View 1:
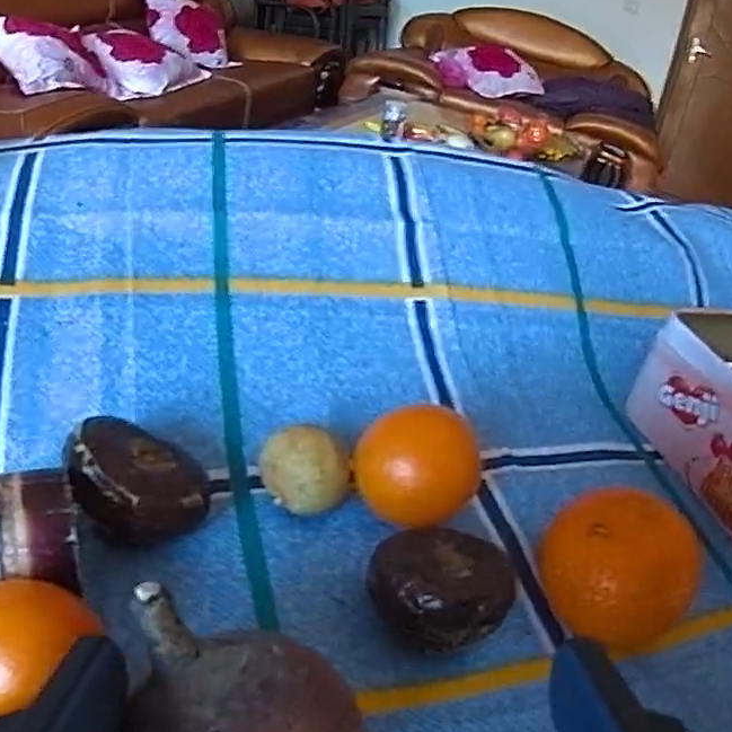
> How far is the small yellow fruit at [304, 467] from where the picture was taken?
Its depth is about 0.188 m.
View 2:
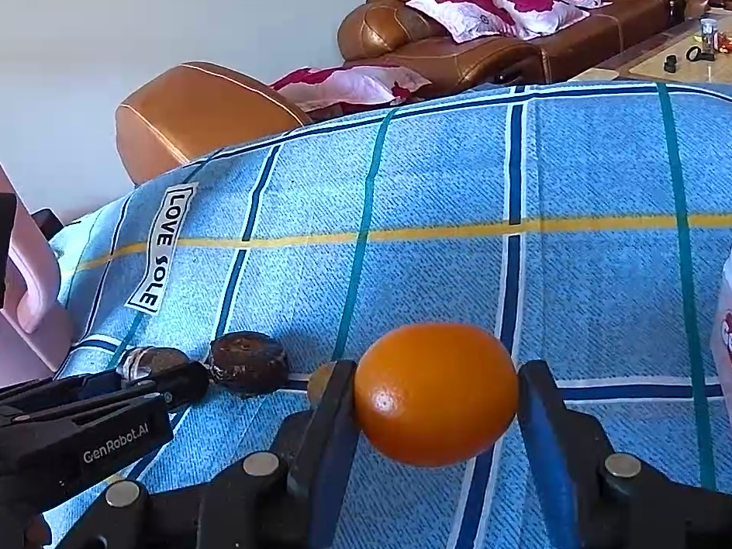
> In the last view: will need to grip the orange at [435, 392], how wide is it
It's about 0.038 m across.
